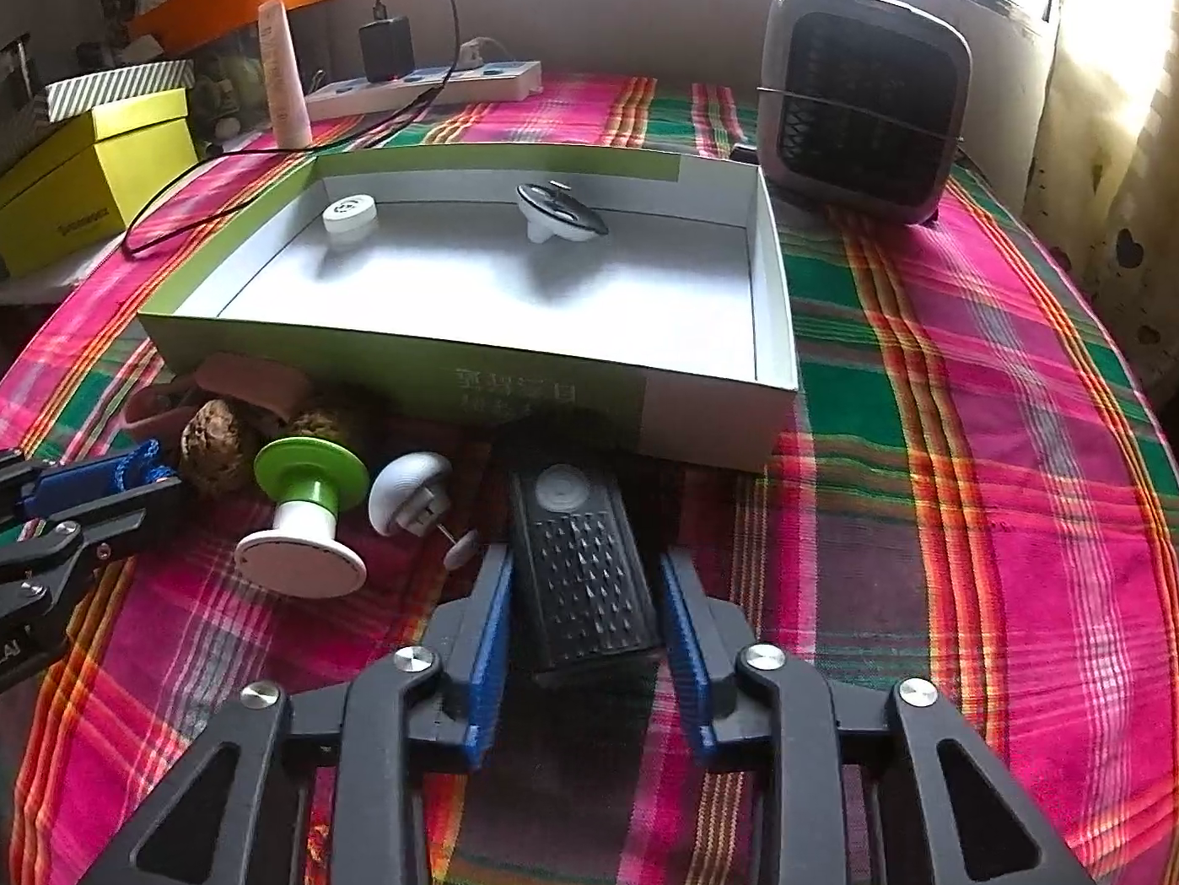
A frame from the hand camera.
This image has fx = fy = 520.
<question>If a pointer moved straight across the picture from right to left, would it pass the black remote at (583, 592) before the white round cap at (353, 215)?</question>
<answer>yes</answer>
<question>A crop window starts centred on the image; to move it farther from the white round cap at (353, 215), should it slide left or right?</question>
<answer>right</answer>
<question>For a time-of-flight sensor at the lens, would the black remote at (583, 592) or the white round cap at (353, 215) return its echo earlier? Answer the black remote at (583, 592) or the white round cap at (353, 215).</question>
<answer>the black remote</answer>
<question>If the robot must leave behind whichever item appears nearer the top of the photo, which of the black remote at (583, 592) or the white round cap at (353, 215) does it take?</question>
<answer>the black remote</answer>
